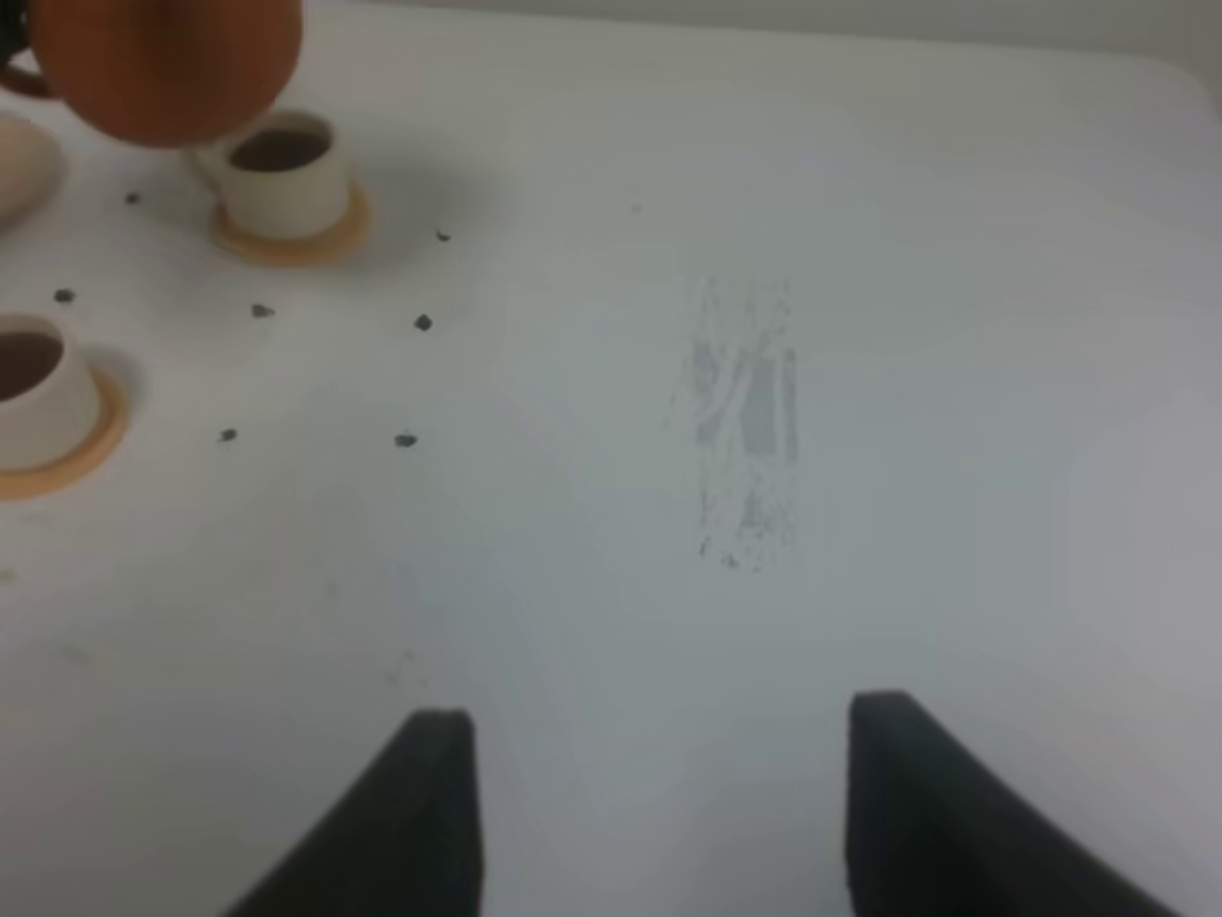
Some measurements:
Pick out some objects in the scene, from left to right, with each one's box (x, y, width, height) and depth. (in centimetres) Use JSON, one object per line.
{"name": "white cup", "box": [0, 315, 101, 157], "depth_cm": 41.6}
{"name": "round wooden coaster", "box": [0, 367, 128, 134], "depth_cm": 44.7}
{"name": "white cup", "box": [187, 111, 162, 130], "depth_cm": 50.7}
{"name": "round wooden coaster", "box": [212, 181, 160, 86], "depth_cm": 53.2}

